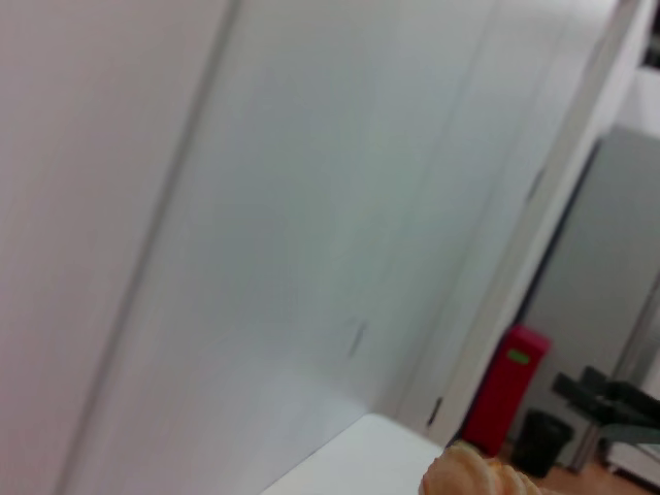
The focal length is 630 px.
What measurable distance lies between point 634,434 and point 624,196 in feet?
7.91

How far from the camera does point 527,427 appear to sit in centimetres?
272.8

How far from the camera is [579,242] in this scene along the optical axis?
2.77 metres

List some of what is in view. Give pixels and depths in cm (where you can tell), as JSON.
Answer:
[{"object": "bread", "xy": [477, 476]}, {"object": "red box", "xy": [505, 398], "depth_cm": 272.9}, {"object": "dark bin", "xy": [538, 441], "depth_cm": 267.2}]

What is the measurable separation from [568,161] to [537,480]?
1424 mm

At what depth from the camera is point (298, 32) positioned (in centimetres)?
33.0

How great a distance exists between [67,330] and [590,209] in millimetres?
2787

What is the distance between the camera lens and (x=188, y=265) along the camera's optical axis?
32.6 centimetres

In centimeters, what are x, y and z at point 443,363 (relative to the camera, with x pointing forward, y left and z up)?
(120.8, -23.2, -21.8)

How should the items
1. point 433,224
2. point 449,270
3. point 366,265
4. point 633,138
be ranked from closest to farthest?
point 366,265 → point 433,224 → point 449,270 → point 633,138

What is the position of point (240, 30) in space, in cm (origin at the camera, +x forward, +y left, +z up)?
(28.8, 3.7, 10.0)

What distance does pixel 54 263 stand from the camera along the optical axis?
24.5cm

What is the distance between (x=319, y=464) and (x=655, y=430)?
322 mm

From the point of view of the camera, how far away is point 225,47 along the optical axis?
283 mm

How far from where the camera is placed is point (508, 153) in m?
0.97

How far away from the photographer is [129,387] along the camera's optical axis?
324 millimetres

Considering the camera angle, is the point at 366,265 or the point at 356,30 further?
the point at 366,265

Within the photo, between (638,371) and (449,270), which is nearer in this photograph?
(449,270)
